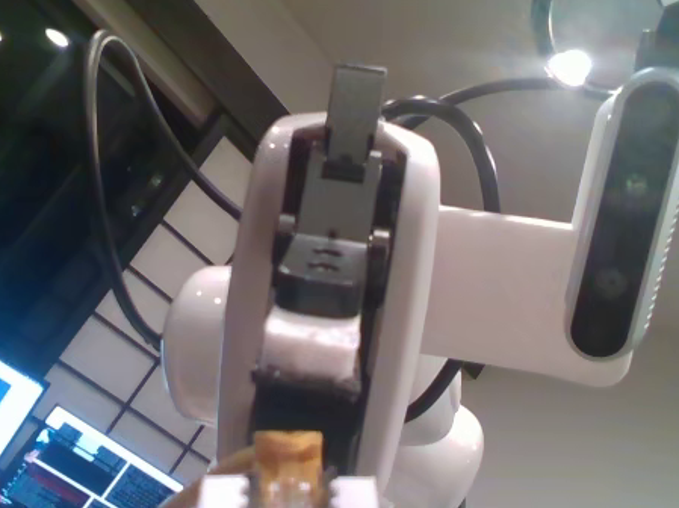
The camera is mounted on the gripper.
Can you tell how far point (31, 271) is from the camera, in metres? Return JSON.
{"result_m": 3.62}
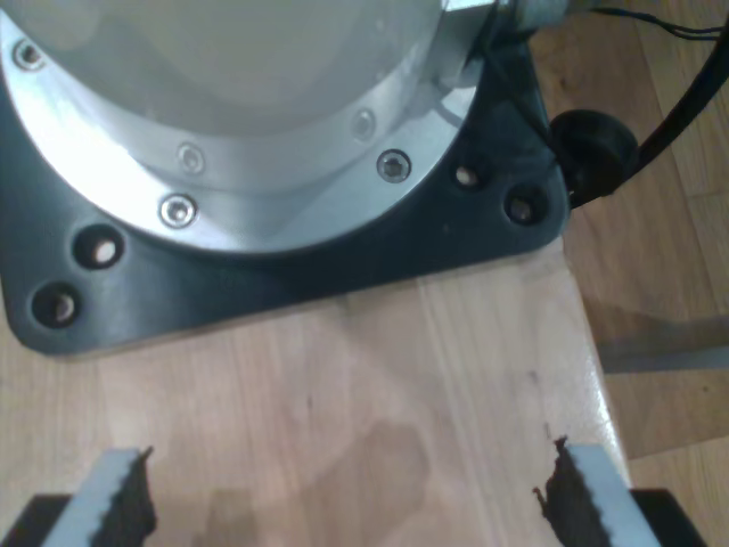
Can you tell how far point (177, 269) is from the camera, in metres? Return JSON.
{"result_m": 0.17}
